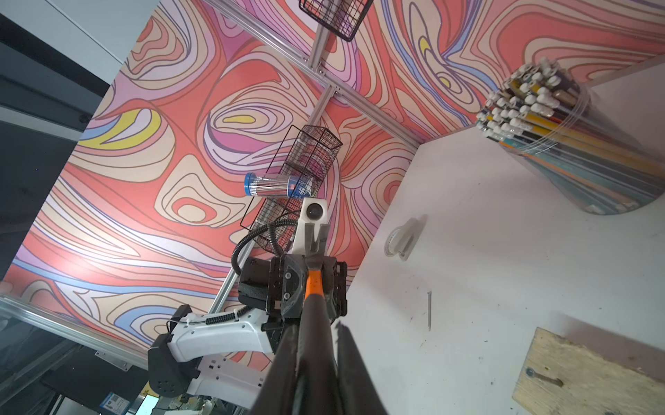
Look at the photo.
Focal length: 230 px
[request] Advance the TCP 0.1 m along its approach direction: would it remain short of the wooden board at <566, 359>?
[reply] no
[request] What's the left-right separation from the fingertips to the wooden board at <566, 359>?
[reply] The sideways correction needed to align the end effector with the wooden board at <566, 359> is 0.243 m right.
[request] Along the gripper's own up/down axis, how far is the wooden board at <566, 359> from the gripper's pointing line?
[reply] In the eye-in-hand camera, the up/down gap between the gripper's aim and the wooden board at <566, 359> is 0.141 m down.
